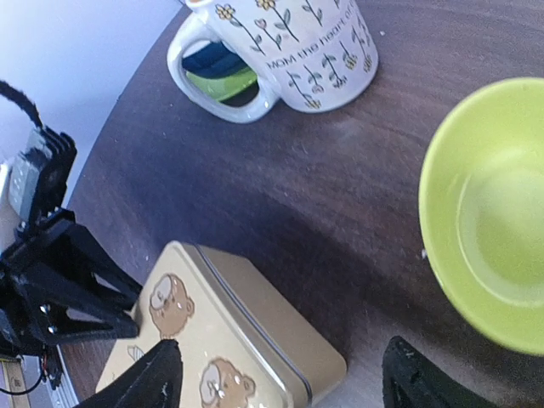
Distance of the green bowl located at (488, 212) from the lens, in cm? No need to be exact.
The depth is 12 cm.
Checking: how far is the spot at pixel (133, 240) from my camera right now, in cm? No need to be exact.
30 cm or so.
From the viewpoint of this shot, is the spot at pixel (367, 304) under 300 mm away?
Yes.
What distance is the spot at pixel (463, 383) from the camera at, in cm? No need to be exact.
I'd estimate 11 cm.
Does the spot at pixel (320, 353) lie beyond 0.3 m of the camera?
No.
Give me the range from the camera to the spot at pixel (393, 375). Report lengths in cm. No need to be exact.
About 8 cm.
